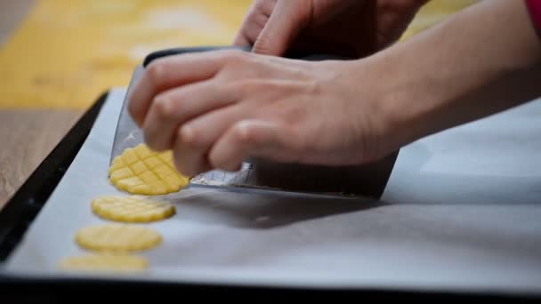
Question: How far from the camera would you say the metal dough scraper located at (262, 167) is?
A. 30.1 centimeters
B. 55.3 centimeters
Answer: B

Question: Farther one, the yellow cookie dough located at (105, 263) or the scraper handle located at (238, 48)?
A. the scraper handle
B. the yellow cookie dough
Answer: A

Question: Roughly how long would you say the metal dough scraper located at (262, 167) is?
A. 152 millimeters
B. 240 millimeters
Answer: A

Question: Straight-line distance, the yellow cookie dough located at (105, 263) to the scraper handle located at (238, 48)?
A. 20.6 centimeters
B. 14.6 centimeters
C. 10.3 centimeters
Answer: A

